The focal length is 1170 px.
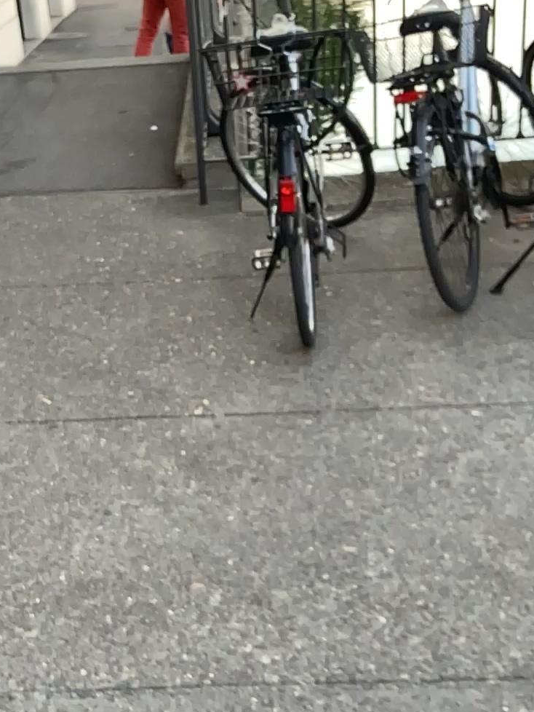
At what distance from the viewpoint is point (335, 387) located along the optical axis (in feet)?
10.8

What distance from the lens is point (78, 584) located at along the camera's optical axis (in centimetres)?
246

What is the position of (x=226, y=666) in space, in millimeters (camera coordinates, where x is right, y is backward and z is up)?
(-77, -2217, -585)

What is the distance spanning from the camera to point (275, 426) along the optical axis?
3093 millimetres

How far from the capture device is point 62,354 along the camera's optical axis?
3.58 metres

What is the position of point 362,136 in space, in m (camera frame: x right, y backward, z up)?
(0.30, -3.75, 0.70)

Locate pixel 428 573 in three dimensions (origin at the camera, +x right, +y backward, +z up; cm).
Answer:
(33, -247, -45)

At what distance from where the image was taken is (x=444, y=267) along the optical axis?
4142 millimetres

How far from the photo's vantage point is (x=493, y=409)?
10.3 feet

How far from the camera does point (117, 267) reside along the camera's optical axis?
4345mm

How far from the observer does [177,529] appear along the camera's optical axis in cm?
265

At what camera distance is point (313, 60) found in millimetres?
3535
